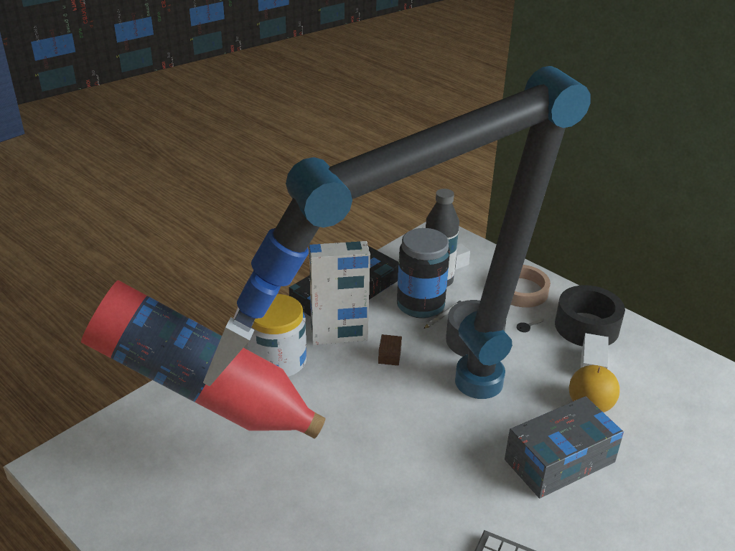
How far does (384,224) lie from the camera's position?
3029 mm

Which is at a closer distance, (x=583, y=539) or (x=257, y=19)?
(x=583, y=539)

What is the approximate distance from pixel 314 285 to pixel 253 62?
316.7 centimetres

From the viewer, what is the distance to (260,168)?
10.984ft

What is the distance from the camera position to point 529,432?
112.7cm

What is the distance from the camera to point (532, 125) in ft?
3.453

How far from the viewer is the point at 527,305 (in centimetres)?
144.5

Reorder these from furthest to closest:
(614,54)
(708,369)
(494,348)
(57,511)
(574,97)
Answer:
(614,54)
(708,369)
(494,348)
(57,511)
(574,97)

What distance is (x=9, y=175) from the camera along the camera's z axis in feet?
10.700

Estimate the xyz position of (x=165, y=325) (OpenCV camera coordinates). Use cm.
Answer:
(-24.3, 6.0, 101.4)

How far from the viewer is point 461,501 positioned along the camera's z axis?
1.109 metres

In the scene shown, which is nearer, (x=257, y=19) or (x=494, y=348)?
(x=494, y=348)

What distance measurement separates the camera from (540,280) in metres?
1.490

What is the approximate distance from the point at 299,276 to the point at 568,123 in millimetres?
1808

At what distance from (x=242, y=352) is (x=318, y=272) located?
26.2cm

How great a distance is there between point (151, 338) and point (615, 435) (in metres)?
0.619

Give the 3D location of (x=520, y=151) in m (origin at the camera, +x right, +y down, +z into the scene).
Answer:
(0.313, -0.254, 1.727)
